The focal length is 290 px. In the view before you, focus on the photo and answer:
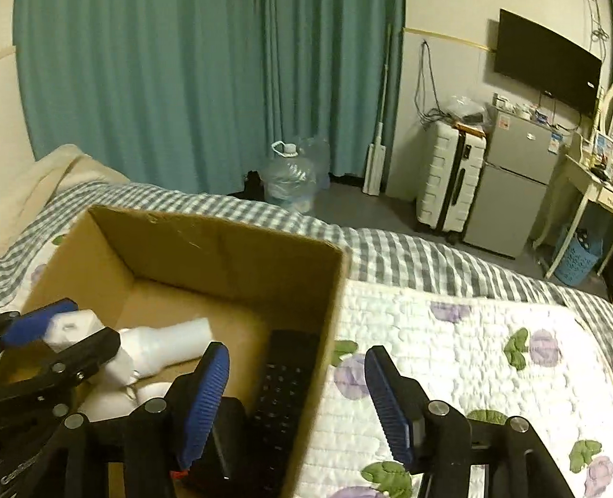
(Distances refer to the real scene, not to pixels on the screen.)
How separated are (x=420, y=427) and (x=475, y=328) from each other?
0.227 meters

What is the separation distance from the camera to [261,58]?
5.630 feet

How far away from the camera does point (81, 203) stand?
0.443m

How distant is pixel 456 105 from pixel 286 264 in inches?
59.51

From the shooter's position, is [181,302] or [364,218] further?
[364,218]

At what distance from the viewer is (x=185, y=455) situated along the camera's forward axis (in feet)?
0.192

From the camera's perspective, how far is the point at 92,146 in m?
0.887

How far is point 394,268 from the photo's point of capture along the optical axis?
0.311 metres

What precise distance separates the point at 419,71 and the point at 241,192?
1389mm

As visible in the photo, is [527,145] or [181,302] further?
[527,145]

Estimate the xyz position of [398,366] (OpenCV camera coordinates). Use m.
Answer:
(0.081, 0.100, 0.230)

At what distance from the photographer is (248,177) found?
1.935 metres

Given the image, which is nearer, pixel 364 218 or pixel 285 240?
pixel 285 240

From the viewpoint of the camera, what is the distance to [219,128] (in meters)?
1.552

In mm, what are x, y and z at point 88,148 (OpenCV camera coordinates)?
(-847, -416, 870)

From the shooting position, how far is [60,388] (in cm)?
8.3

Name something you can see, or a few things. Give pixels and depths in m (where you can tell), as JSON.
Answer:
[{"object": "remote", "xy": [281, 396], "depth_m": 0.198}, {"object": "black multi-port charger", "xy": [222, 448]}, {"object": "white suitcase", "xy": [448, 177], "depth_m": 1.357}, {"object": "open cardboard box", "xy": [222, 244], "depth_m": 0.207}, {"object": "water jug", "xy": [288, 175]}]

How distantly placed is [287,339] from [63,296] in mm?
197
